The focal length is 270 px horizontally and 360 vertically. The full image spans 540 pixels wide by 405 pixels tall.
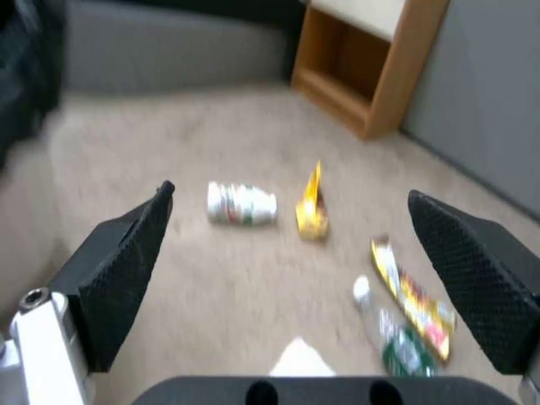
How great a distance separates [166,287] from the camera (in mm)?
395

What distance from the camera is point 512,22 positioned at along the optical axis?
2.850ft

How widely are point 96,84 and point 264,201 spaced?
0.55m

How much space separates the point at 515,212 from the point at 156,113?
46.04 inches

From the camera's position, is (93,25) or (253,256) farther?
(93,25)

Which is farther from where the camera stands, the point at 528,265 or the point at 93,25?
the point at 93,25

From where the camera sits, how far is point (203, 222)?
0.51 meters

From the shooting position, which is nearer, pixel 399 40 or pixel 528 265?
pixel 528 265

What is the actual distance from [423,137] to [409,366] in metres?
0.97

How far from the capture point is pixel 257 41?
1036mm

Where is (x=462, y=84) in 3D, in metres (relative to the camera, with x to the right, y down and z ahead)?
(0.705, -0.330, 0.993)

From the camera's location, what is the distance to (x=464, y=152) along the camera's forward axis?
1026mm

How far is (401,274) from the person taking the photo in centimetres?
51.6

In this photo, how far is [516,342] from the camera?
7.0 centimetres

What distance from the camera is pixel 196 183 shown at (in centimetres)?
58.9

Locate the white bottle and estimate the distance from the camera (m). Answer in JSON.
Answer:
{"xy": [241, 203], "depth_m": 0.510}

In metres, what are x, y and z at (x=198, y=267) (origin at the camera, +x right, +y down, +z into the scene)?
(-0.112, 0.075, 0.433)

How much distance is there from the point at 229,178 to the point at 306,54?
72.9 centimetres
